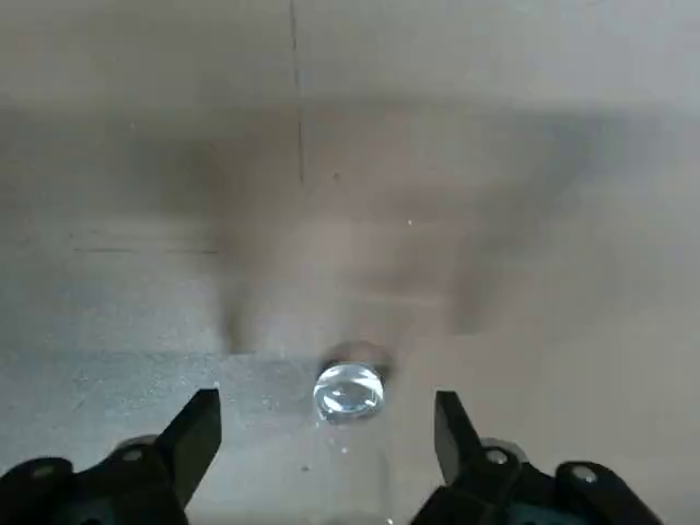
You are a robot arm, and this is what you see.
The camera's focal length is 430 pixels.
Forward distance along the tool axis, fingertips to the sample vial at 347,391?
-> 1.2 cm.
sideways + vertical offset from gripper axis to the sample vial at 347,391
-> 0.6 cm right / 0.1 cm up.
